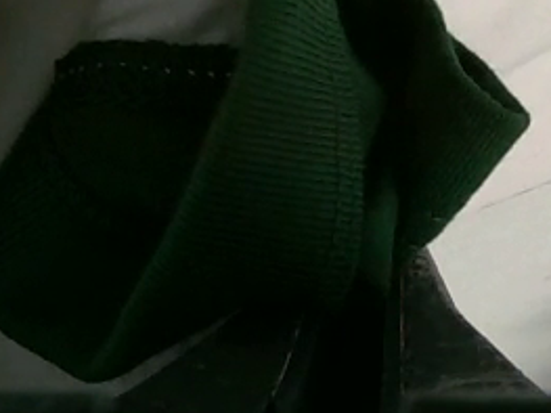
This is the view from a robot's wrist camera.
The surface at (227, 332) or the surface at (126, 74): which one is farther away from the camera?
The surface at (126, 74) is farther.

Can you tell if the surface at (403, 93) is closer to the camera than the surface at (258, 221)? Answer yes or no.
No.

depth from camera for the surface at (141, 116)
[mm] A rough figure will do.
Approximately 148 mm.

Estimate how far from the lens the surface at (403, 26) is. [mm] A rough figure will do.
Close to 141 mm.

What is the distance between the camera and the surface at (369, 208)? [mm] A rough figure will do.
The camera is 128 mm from the surface at (369, 208).

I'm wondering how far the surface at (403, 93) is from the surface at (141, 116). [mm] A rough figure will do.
Roughly 46 mm.

